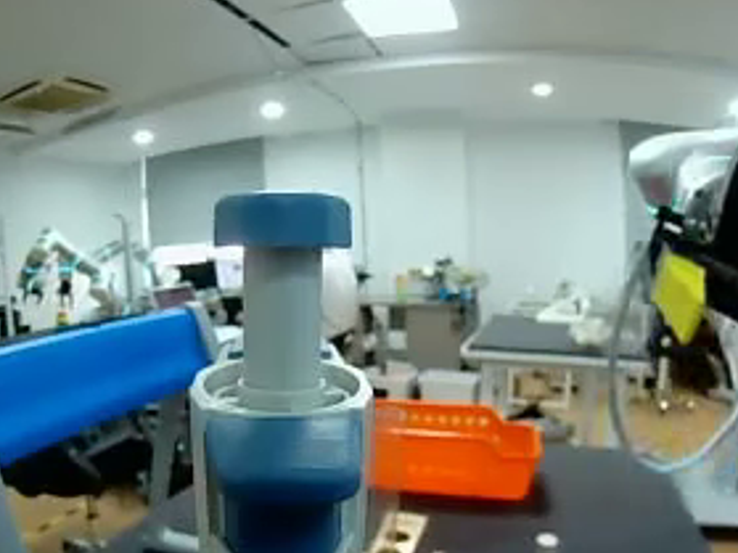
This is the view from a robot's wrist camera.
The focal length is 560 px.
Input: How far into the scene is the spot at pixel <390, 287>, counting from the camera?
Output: 5.61 m
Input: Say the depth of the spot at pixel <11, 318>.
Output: 4.45 m
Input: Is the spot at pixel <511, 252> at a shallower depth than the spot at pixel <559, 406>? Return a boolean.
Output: false
